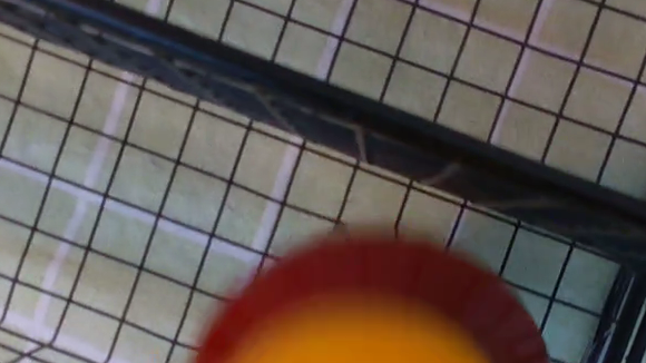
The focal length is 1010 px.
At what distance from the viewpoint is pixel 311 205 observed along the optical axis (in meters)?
0.29

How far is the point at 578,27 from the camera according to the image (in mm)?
288

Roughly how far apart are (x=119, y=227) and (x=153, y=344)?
0.04 m

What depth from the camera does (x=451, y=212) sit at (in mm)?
290

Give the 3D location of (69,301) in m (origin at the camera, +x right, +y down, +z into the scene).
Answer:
(-0.073, 0.035, 0.291)

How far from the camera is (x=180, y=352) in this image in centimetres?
29.7

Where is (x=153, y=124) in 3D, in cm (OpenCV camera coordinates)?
(-4.9, -1.7, 29.4)

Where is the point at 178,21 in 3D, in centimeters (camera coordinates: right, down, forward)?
(-4.2, -4.6, 29.5)

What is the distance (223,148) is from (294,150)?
21mm

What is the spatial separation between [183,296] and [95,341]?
0.03 m

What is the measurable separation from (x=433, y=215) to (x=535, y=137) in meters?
0.04

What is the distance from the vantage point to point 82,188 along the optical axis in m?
0.29

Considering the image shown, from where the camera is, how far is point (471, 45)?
0.29m

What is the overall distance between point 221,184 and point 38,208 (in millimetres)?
54

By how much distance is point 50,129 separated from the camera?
29.5 cm

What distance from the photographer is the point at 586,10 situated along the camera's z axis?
288mm

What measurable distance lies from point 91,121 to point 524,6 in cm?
12.8

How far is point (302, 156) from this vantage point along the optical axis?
292mm
